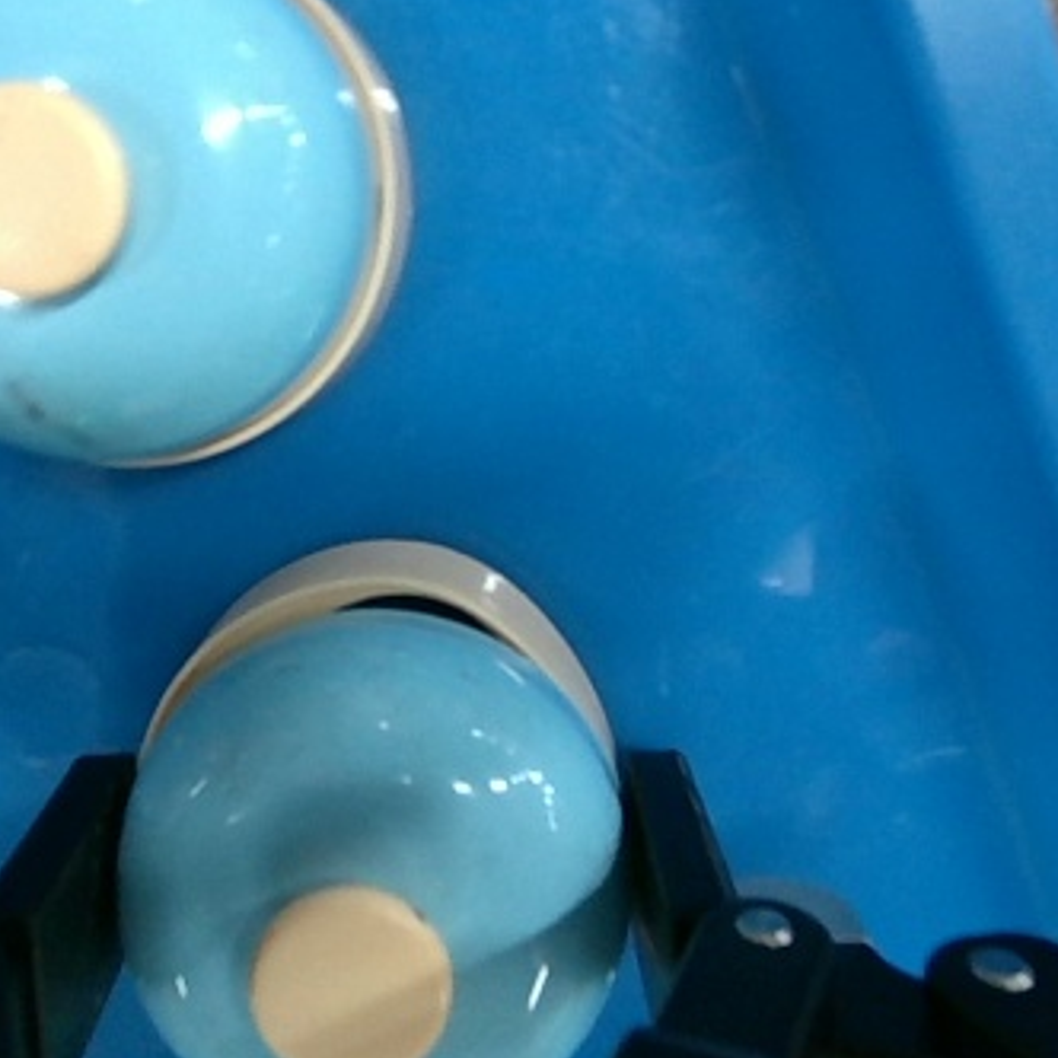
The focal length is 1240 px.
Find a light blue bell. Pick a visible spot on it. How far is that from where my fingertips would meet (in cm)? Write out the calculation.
Where the fingertips would meet: pixel (379, 804), depth ≈ 16.4 cm
Light blue bell: pixel (393, 782), depth ≈ 12.4 cm
Forward = object depth - fingertip depth = 12.4 - 16.4 = -4.0 cm
Right of the fingertips ≈ 0.4 cm
Down from the fingertips ≈ -1.7 cm
Total distance = sqrt(forward^2 + right^2 + down^2) = sqrt((-4.0)^2 + 0.4^2 + (-1.7)^2) = 4.4 cm
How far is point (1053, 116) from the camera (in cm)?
11.6
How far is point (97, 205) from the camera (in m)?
0.114
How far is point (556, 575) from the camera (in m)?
0.157
